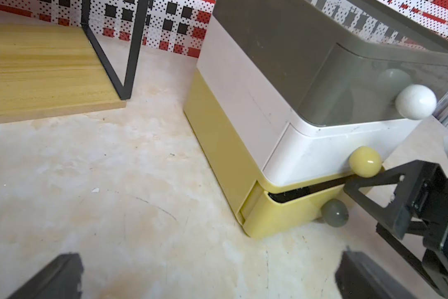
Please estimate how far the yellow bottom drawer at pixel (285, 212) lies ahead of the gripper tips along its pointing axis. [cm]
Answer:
14.9 cm
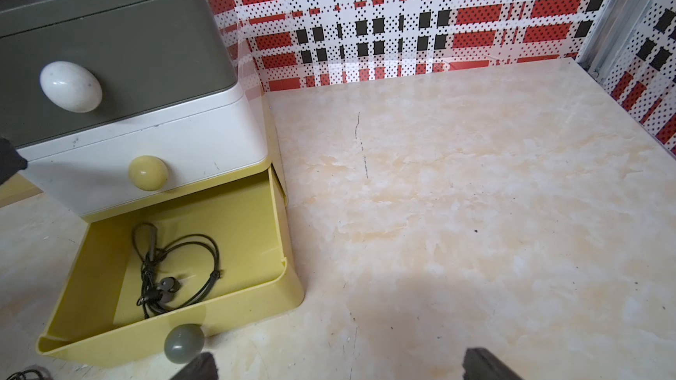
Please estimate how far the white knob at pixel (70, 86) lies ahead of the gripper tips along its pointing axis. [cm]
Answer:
12.2 cm
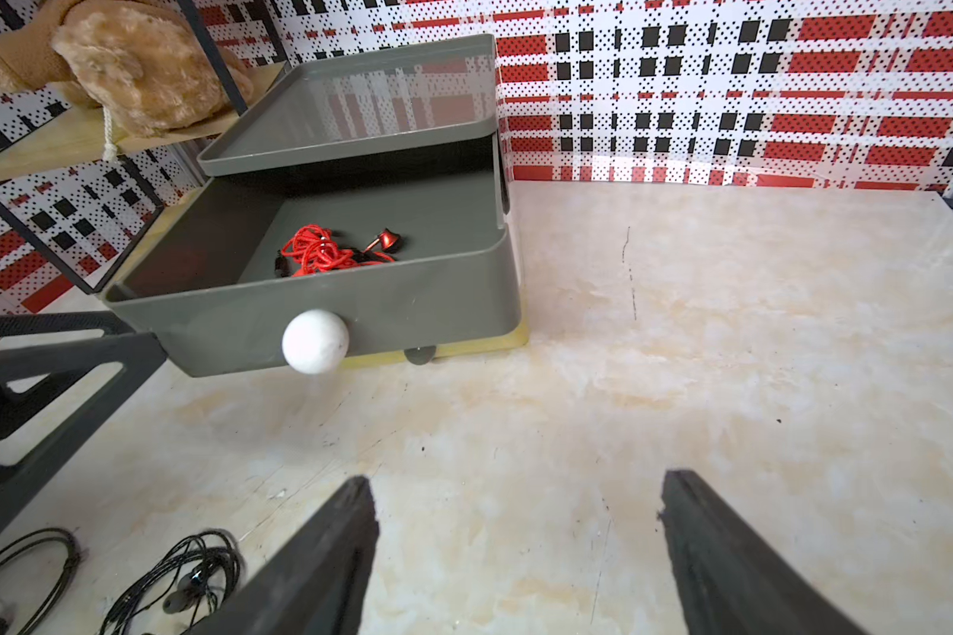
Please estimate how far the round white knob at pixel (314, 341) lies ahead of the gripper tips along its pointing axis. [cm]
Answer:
8.9 cm
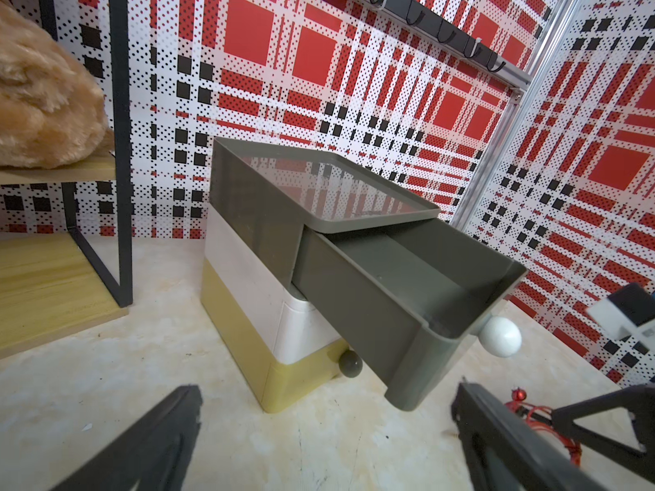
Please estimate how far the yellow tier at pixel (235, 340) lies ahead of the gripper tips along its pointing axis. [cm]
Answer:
17.7 cm
